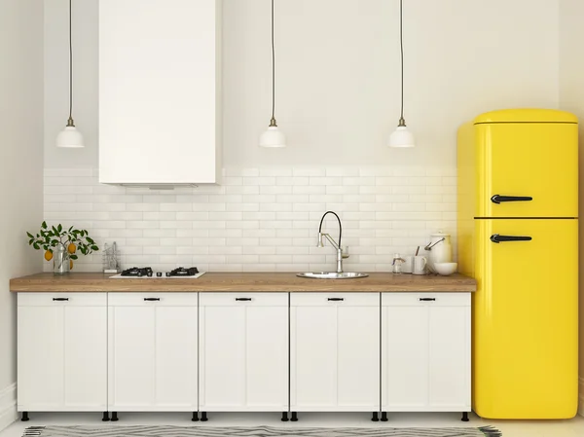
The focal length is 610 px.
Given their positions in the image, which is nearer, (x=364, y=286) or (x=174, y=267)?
(x=364, y=286)

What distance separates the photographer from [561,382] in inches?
168

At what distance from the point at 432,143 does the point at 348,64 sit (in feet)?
3.06

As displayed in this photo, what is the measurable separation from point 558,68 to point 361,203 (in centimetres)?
192

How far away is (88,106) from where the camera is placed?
502 cm

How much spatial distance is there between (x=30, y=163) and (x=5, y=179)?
450 mm

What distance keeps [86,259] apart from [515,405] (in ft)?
11.3

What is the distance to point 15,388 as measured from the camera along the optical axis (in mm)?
4363

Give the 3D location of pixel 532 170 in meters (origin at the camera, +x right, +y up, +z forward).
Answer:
(1.66, 0.33, 4.23)

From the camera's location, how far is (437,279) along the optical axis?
4.32 meters

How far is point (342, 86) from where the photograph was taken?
4984 millimetres

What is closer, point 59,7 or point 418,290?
point 418,290

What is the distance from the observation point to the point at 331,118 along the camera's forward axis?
498 cm

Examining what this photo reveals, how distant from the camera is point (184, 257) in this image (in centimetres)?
500

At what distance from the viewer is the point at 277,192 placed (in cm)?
500

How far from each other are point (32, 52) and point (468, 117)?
349cm

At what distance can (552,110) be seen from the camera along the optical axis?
13.9 feet

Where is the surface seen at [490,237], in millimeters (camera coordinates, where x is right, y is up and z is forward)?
(1375, -135, 4258)

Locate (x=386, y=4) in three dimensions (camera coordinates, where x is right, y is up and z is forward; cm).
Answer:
(77, 174, 499)

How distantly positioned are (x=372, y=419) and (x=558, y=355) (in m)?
1.37
